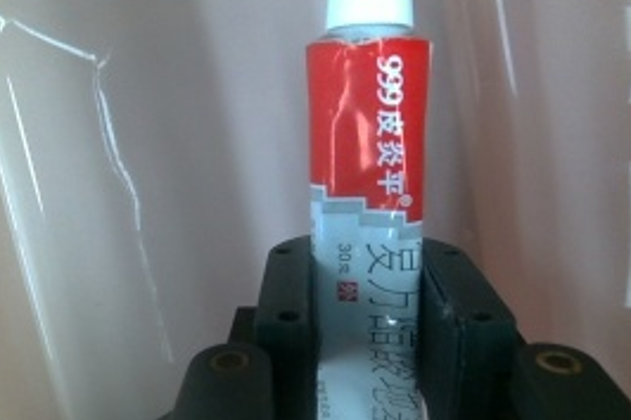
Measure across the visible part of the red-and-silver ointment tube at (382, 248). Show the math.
Physical size ≈ 1.9 cm
Endpoints: (314, 248), (421, 249)
Size in the image = √((421 − 314)² + (249 − 248)²) = 107 px
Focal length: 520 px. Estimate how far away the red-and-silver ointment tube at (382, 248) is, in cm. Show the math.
Depth = focal length × physical size ÷ size in the image = 520 × 1.9 ÷ 107 = 9.2 cm
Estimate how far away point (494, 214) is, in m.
0.153
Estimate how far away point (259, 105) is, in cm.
15.4
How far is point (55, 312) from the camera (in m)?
0.168
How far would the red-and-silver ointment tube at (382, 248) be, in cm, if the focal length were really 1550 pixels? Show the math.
Depth = focal length × physical size ÷ size in the image = 1550 × 1.9 ÷ 107 = 27.5 cm
